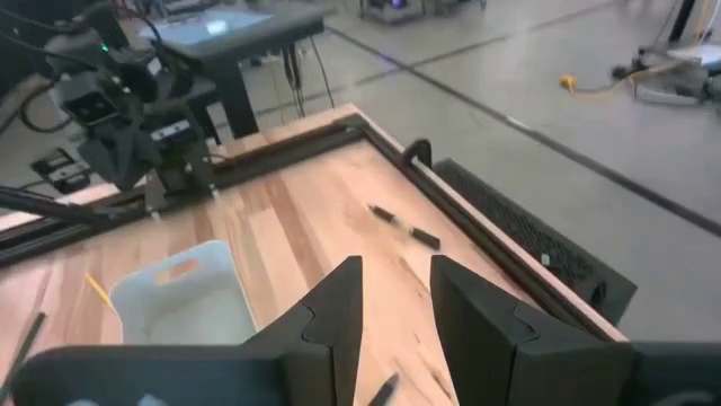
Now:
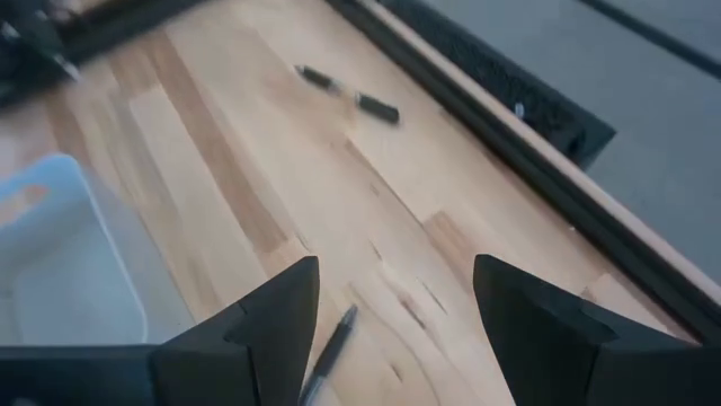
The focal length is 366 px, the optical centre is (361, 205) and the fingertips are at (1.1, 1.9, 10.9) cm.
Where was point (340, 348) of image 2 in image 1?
[384, 402]
